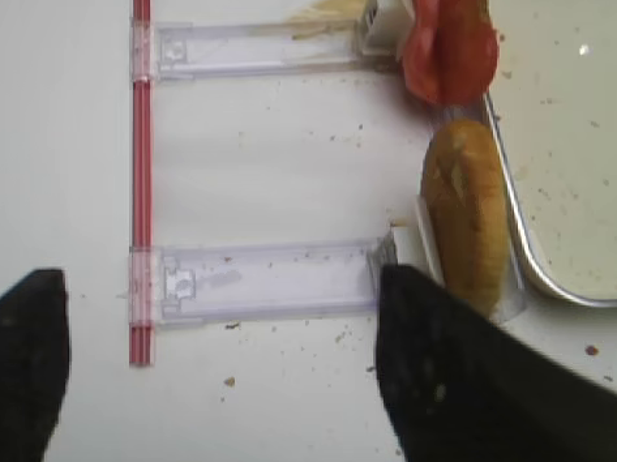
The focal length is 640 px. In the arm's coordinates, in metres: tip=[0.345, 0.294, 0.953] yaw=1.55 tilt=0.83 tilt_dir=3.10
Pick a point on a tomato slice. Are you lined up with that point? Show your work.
Tomato slice: pixel (448, 76)
Where the gripper would land if lowered vertically: (208, 409)
Error right in the picture ~ 0.122 m
Error up in the picture ~ 0.157 m
Picture right, in the arm's axes = (cos(yaw), sin(yaw)) = (cos(1.55), sin(1.55)) = (0.021, 1.000)
Picture up, in the arm's axes = (-sin(yaw), cos(yaw)) = (-1.000, 0.021)
Move = error right * picture right + error up * picture up = 0.122 * (0.021, 1.000) + 0.157 * (-1.000, 0.021) = (-0.154, 0.125) m
Target = tip + move = (0.345, 0.294) + (-0.154, 0.125) = (0.191, 0.419) m
Distance to move = sqrt((-0.154)**2 + 0.125**2) = 0.198 m
Lined up (within 0.02 m)? 0.198 >= 0.02, so no
